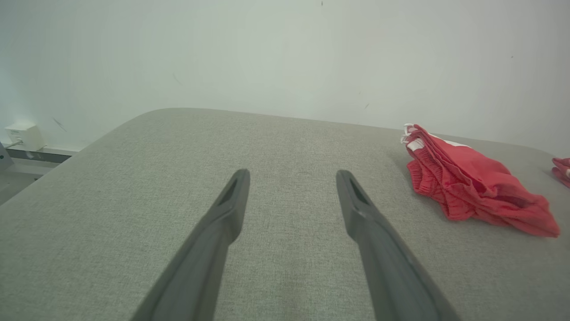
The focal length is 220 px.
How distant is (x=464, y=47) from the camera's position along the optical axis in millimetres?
572

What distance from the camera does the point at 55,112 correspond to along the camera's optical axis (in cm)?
69.3

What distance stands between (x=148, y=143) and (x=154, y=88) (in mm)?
412

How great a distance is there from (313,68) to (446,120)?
1.510ft

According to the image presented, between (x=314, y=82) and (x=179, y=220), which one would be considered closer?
(x=179, y=220)

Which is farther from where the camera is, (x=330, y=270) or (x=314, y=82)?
(x=314, y=82)

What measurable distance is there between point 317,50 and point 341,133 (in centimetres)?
30.0

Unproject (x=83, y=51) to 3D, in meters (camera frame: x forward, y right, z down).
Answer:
(0.596, -0.593, -0.343)

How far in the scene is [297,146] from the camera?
35.8 cm

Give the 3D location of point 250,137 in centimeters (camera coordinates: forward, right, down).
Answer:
(37.6, -6.1, -5.5)

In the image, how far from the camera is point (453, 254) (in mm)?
220

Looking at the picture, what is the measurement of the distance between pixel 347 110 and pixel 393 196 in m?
0.457

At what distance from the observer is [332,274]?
0.196m

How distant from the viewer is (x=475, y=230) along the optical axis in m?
0.244

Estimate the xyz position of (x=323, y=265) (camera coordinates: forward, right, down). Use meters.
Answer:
(0.201, 0.036, 0.091)

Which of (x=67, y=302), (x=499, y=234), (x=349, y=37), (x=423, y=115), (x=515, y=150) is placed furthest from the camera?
(x=423, y=115)

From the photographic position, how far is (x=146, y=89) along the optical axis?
2.144ft

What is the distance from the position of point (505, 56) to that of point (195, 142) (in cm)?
84.9

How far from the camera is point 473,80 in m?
0.614

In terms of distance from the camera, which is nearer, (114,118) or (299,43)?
(299,43)

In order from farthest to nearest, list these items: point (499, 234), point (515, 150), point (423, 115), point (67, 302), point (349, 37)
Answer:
point (423, 115) → point (349, 37) → point (515, 150) → point (499, 234) → point (67, 302)

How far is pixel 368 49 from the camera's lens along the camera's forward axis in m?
0.585

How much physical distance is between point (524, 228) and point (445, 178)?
115 millimetres
